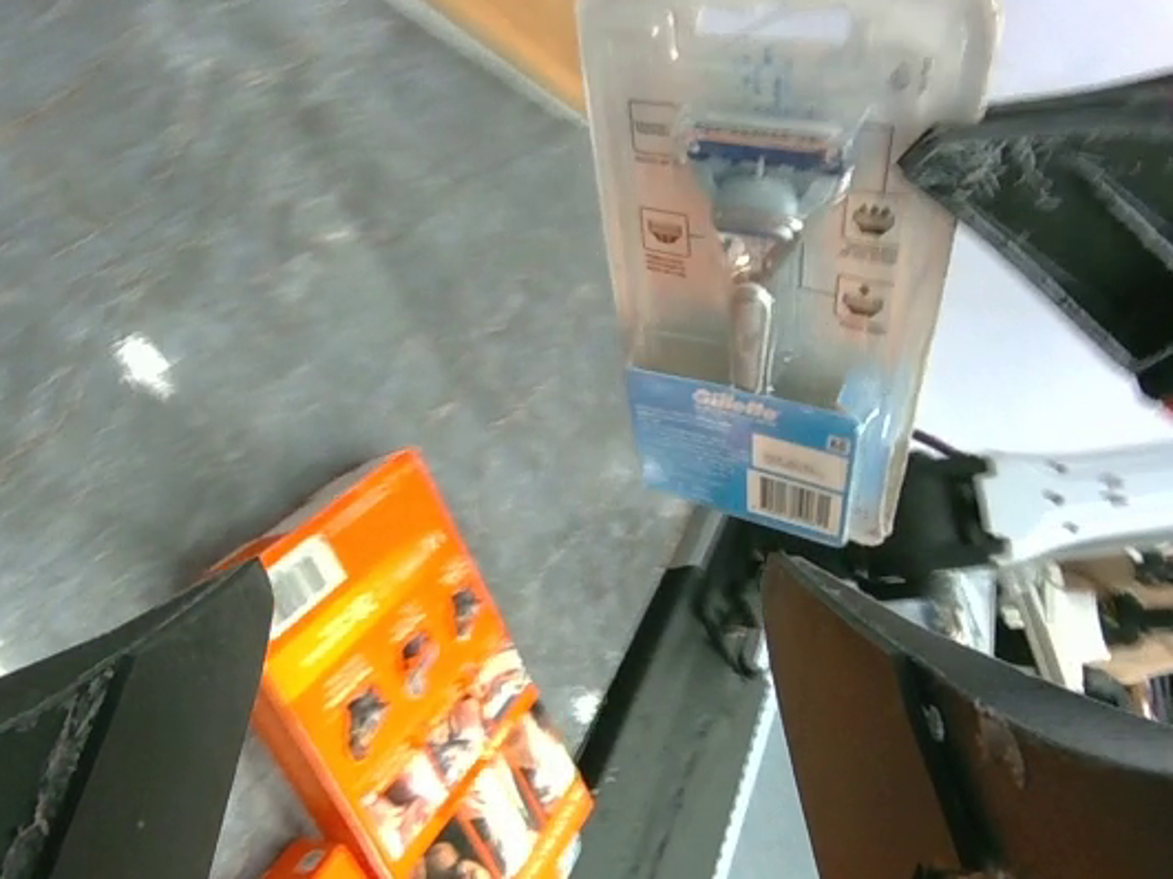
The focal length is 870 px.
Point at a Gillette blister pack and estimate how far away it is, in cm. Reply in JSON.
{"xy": [778, 259], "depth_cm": 24.2}
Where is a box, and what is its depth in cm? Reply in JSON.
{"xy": [400, 712], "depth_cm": 29.4}
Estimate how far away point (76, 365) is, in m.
0.255
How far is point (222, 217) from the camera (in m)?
0.307
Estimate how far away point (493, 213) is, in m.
0.439
